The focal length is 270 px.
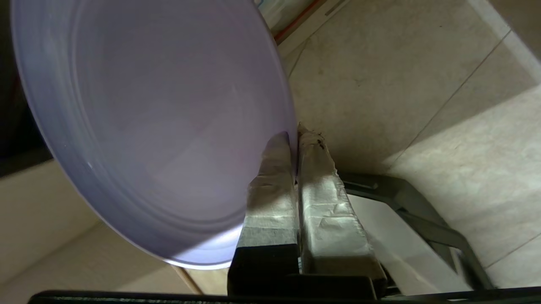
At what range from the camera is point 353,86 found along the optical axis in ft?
2.08

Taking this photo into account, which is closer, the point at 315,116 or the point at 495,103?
the point at 495,103

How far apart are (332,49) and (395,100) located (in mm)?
183

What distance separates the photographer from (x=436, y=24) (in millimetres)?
527

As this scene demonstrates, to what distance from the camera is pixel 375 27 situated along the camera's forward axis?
56.8cm

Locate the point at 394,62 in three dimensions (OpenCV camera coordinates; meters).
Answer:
(0.263, -0.198, 0.581)

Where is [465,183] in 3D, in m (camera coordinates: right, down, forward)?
(0.444, 0.064, 0.622)

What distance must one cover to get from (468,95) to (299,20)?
1.232 feet

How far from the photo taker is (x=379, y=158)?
2.225ft

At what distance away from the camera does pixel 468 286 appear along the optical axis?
46.9 cm

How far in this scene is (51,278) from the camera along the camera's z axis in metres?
0.89

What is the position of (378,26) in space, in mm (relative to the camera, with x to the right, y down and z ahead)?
(223, -267, 566)

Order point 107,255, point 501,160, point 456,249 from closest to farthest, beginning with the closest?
point 456,249
point 501,160
point 107,255

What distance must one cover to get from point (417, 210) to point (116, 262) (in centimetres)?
105.2

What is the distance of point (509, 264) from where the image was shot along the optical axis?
0.65 meters

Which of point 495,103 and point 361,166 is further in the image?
point 361,166

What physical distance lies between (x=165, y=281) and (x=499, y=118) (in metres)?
1.20

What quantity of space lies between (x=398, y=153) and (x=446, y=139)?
0.335ft

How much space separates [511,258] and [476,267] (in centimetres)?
27.1

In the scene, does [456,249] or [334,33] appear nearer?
[456,249]

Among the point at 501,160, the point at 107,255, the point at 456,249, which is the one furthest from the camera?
the point at 107,255

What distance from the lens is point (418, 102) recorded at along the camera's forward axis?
59.5 cm

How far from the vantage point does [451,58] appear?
540 mm
